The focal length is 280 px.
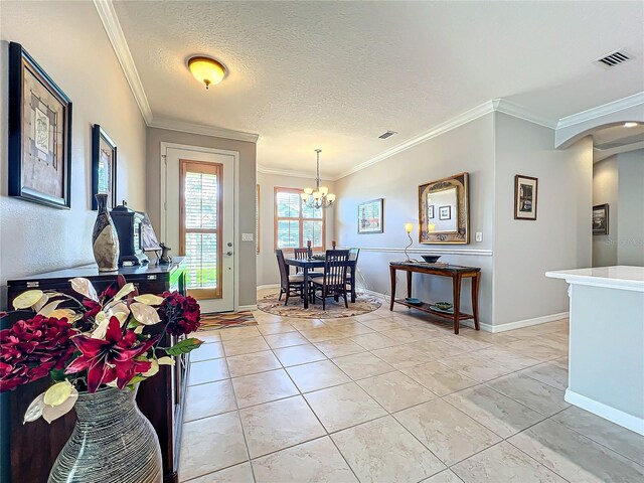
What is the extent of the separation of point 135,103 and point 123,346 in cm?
339

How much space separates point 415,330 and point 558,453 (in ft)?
6.44

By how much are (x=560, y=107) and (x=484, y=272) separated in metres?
2.20

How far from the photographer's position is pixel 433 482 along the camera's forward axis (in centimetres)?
127

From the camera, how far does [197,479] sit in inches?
51.1

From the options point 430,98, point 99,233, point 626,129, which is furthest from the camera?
point 626,129

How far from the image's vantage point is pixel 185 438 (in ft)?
5.15

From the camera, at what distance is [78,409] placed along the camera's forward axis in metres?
0.74

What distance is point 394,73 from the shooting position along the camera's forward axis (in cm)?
273

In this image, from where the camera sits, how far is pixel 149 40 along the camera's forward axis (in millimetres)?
2283

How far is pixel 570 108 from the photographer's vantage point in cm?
340

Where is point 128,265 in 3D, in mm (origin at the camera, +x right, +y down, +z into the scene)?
(-1087, 133, 1565)

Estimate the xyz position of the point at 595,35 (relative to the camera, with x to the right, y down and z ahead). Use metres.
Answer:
(2.14, -1.61, 2.18)

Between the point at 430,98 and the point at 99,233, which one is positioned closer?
the point at 99,233

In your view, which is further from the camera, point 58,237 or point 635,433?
point 635,433

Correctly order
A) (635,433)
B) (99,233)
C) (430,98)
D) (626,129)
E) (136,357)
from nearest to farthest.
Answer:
(136,357) → (99,233) → (635,433) → (430,98) → (626,129)

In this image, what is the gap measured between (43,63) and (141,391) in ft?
4.91

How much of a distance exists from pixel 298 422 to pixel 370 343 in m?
1.44

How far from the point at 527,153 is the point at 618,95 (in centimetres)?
93

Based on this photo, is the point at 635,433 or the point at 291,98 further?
the point at 291,98

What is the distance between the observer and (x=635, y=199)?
474cm

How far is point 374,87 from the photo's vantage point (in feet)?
9.78

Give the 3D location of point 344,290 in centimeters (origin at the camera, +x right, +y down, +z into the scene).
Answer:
(37, 80, 455)
